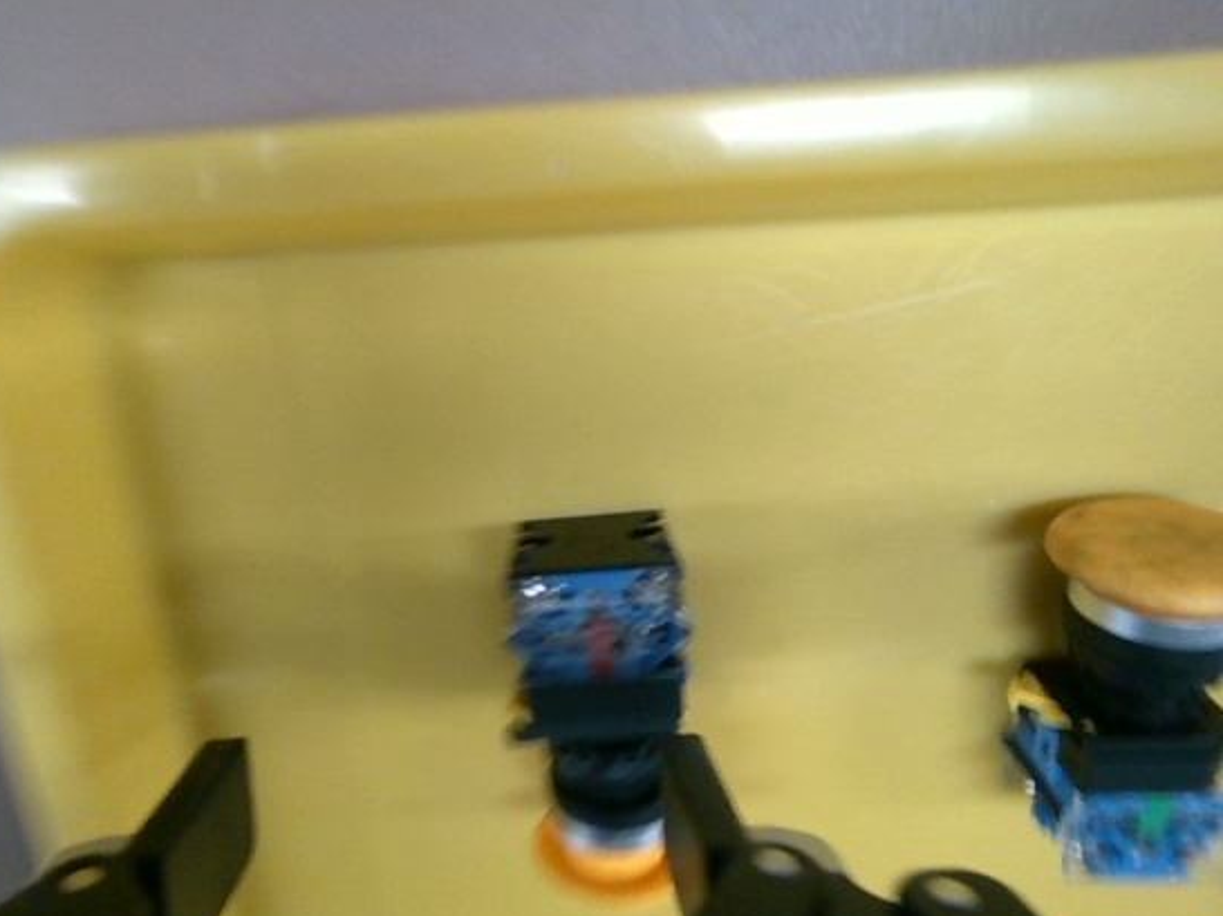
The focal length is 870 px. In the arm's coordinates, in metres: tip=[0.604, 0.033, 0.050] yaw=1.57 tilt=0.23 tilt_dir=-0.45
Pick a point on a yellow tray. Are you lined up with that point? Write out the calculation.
Yellow tray: at (245, 388)
Spot straight below the gripper: (488, 619)
Gap right in the image: about -0.055 m
Gap up in the image: about 0.059 m
Image right, in the arm's axes = (cos(yaw), sin(yaw)) = (cos(1.57), sin(1.57)) = (0.001, 1.000)
Image up, in the arm's axes = (-sin(yaw), cos(yaw)) = (-1.000, 0.001)
Move = gap right * image right + gap up * image up = -0.055 * (0.001, 1.000) + 0.059 * (-1.000, 0.001) = (-0.059, -0.055) m
Target = tip + move = (0.604, 0.033) + (-0.059, -0.055) = (0.545, -0.022) m
Distance to move = sqrt((-0.059)^2 + (-0.055)^2) = 0.081 m
Lined up (within 0.02 m)? 0.081 >= 0.02, so no
